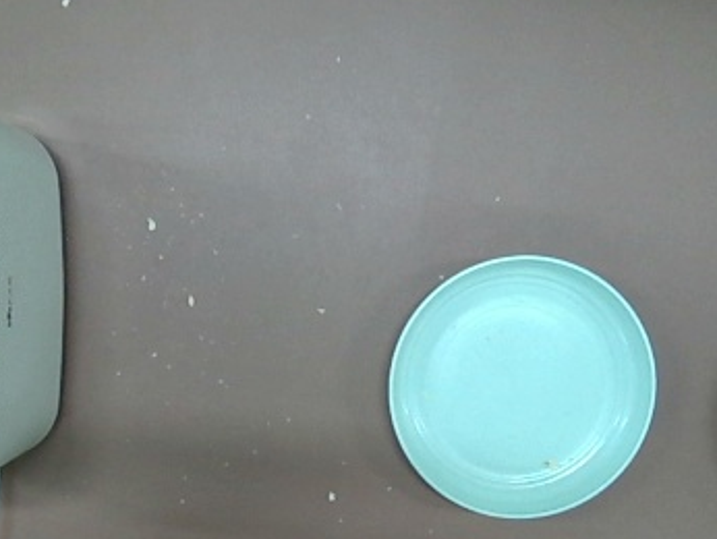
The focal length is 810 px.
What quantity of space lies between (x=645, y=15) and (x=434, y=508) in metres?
0.405

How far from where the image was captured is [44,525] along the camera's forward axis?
0.610 meters

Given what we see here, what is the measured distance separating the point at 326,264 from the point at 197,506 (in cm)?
21.7

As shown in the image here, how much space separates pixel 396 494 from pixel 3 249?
344 millimetres

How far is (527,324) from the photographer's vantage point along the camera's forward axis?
62.0 centimetres

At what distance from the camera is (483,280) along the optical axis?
0.615 meters

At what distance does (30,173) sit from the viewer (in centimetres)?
54.1

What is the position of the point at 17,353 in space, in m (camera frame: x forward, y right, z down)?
(0.502, -0.221, 0.054)

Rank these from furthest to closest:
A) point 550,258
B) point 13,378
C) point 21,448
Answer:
point 550,258, point 21,448, point 13,378

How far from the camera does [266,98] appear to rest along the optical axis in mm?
618

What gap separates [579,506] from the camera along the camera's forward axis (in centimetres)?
63.0

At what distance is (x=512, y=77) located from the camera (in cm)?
62.7

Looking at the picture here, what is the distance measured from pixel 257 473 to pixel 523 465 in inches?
8.14

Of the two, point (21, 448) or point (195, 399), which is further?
point (195, 399)

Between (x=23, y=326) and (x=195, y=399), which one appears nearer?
(x=23, y=326)

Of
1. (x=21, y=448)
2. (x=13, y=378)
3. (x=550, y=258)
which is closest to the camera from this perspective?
(x=13, y=378)

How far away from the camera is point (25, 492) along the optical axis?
1.999ft

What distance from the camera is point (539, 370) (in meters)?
0.621

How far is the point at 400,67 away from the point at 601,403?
29.7cm

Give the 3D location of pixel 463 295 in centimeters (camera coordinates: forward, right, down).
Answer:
(61.5, 7.8, 2.1)

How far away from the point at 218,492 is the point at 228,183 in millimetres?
241

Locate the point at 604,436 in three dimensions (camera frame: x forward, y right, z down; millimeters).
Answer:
(620, 187, 129)

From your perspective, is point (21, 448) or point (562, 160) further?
point (562, 160)
